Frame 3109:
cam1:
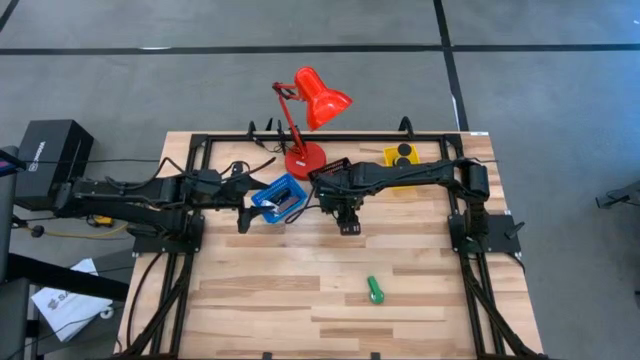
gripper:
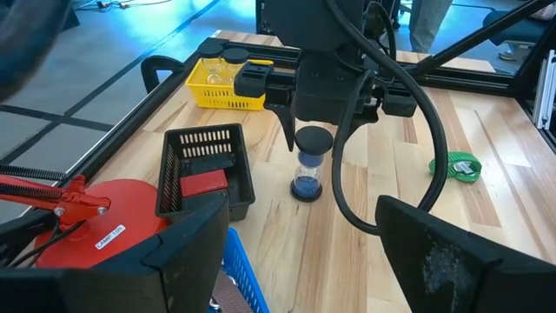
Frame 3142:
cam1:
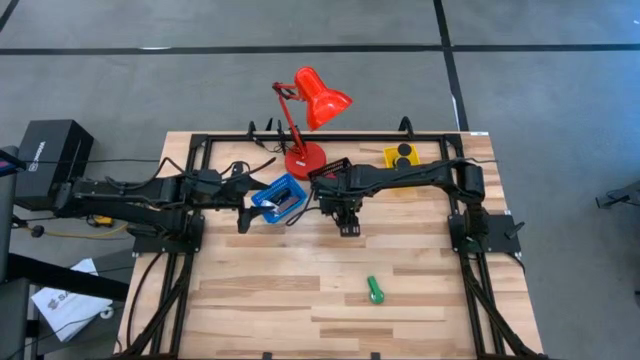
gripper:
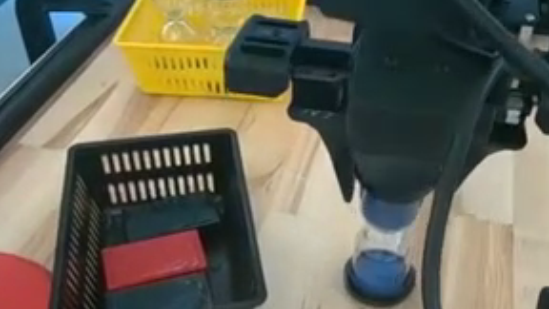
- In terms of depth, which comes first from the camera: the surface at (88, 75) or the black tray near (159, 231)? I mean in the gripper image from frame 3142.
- the black tray near (159, 231)
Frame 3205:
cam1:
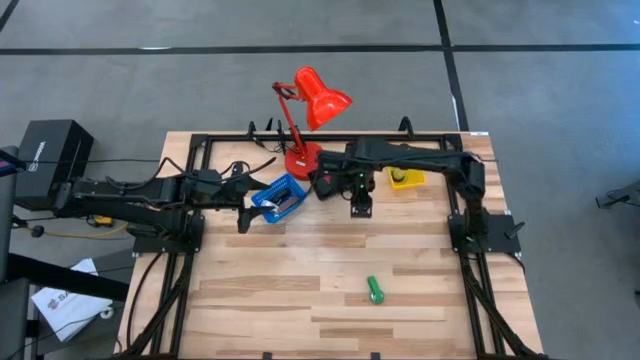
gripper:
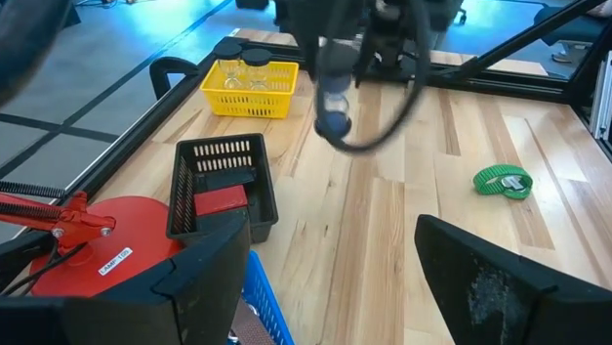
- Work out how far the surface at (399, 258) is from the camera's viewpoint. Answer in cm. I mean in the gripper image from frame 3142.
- roughly 36.6 centimetres
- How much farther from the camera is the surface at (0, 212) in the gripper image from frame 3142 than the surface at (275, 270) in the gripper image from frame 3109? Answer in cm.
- 13.5 centimetres
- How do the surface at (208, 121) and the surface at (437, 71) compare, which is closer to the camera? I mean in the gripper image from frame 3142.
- the surface at (437, 71)
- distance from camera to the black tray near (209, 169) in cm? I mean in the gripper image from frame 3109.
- roughly 41.1 centimetres
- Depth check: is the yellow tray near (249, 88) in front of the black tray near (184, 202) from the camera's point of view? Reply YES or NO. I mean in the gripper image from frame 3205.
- NO
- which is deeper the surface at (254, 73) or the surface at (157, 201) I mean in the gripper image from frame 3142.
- the surface at (157, 201)
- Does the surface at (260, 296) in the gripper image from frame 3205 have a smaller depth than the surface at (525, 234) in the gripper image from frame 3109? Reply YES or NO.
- YES
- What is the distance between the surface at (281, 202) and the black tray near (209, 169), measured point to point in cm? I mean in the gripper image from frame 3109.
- roughly 11.4 centimetres
